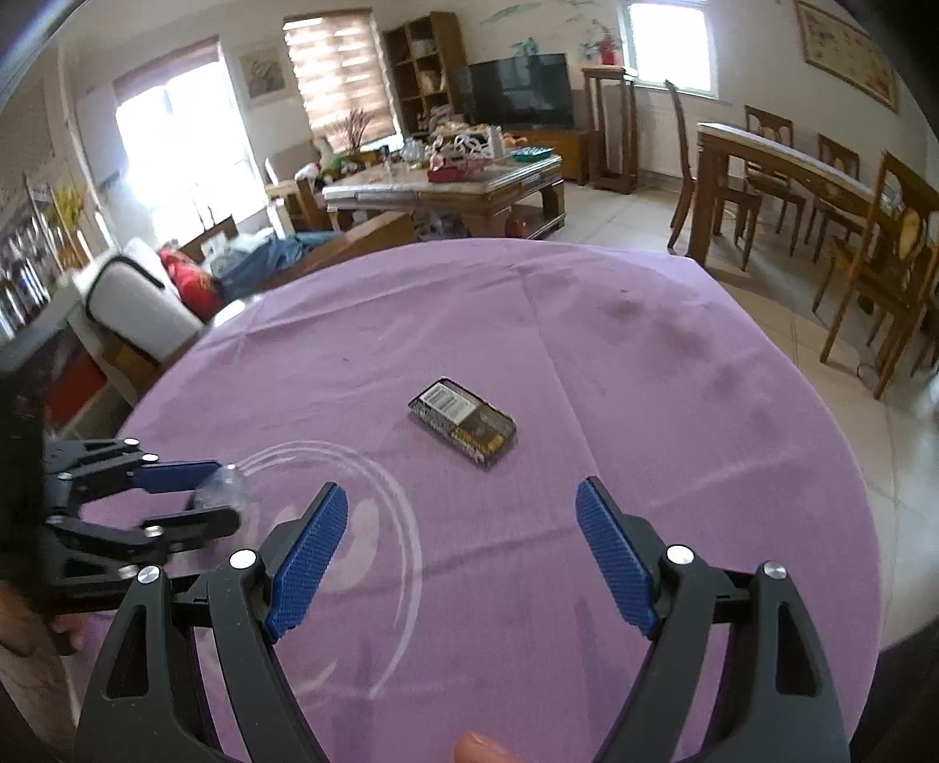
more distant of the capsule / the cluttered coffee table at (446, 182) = the cluttered coffee table
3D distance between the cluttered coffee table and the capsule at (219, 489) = 1.697 m
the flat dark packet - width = 0.029 m
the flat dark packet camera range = 0.174 m
